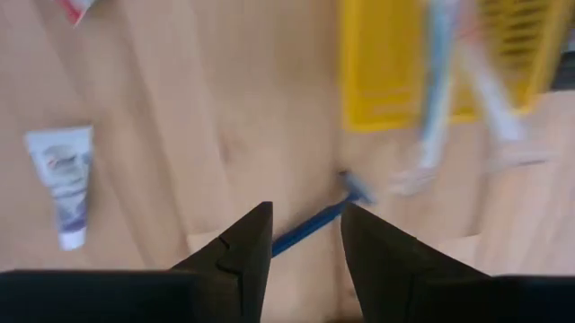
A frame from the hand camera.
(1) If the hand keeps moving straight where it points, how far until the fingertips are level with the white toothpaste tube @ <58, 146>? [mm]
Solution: 93
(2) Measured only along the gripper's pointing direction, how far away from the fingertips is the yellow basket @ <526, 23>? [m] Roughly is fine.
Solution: 0.08
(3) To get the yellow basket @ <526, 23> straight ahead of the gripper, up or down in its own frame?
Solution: up
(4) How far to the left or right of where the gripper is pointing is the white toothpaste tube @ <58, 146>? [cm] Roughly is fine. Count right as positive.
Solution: -17
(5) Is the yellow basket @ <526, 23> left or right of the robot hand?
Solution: right
